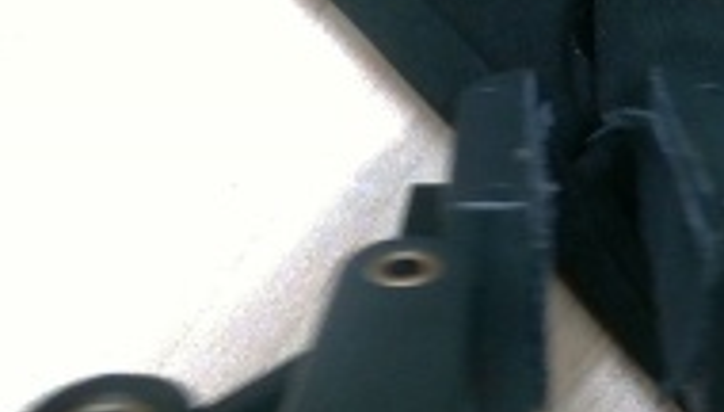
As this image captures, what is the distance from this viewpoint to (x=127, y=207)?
113mm

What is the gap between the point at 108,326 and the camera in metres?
0.109

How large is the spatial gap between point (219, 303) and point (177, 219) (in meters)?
0.012

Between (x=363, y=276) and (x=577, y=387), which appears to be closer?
(x=363, y=276)

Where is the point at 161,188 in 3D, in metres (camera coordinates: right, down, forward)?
(-0.025, -0.002, 0.114)

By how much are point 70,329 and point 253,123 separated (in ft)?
0.109

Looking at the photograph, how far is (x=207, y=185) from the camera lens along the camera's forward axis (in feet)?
0.373

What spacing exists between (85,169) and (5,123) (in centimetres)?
1.2

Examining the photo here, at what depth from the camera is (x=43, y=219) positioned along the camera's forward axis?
113 millimetres

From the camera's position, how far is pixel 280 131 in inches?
4.53

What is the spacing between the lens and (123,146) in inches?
4.55

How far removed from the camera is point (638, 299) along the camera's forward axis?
3.70 inches

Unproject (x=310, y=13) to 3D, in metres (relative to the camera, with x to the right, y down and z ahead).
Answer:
(-0.007, -0.027, 0.118)

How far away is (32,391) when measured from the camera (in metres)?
0.108

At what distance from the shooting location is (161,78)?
4.64 inches

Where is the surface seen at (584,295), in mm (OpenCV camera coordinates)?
(26, 11, 96)

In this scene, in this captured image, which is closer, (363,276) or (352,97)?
(363,276)

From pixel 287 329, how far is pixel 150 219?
0.023 metres

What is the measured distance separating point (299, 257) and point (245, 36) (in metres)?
0.032

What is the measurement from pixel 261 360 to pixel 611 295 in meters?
0.043
